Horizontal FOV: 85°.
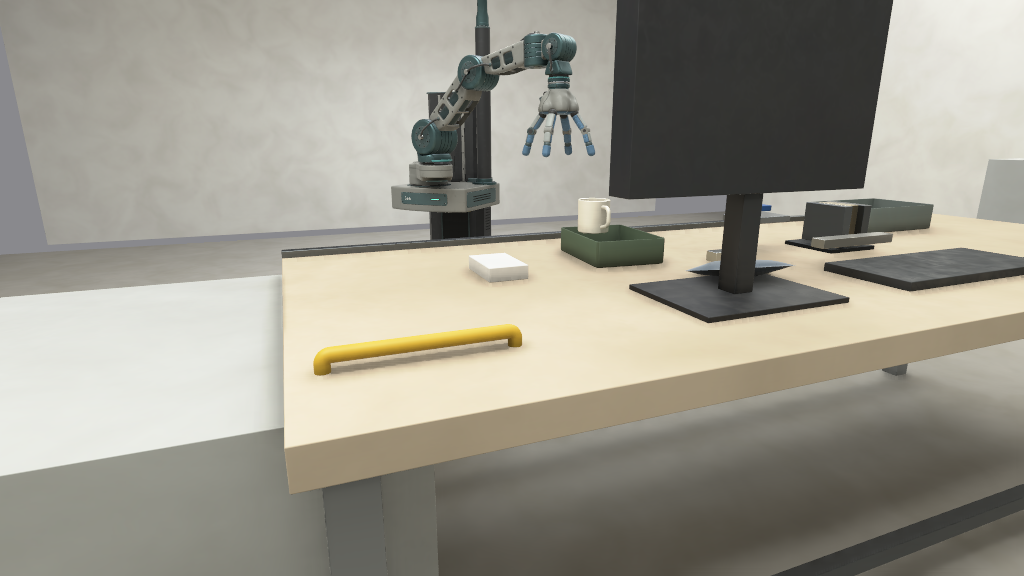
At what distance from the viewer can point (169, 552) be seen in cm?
74.5

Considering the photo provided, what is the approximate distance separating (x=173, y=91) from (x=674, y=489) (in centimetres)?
648.5

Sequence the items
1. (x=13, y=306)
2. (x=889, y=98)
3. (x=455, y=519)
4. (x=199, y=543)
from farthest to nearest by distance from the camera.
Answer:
(x=889, y=98), (x=455, y=519), (x=13, y=306), (x=199, y=543)

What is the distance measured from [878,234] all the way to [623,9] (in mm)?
1053

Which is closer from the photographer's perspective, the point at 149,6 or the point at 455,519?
the point at 455,519

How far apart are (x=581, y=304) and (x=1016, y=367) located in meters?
2.817

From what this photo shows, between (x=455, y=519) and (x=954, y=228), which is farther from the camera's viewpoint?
(x=954, y=228)

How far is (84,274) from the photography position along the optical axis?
15.140 feet

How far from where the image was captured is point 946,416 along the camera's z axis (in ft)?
7.371

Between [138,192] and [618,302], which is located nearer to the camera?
[618,302]

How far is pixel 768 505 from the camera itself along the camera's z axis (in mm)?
1704

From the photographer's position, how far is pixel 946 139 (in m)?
4.698

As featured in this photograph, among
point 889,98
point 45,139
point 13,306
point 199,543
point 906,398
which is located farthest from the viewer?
point 45,139

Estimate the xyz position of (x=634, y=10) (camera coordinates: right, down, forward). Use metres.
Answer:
(0.205, -0.464, 0.941)

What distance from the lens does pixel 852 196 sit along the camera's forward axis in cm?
552.8

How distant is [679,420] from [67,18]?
267.66 inches

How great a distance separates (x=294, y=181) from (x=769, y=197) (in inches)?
218.14

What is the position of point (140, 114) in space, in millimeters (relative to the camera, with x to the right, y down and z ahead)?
(-3915, -1829, 5923)

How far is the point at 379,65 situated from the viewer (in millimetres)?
6671

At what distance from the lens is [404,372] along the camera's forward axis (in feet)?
2.666

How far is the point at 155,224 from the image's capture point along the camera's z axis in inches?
244.59

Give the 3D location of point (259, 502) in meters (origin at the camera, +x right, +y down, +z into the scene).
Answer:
(-0.348, 0.295, 0.774)

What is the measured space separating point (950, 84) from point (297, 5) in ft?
20.857
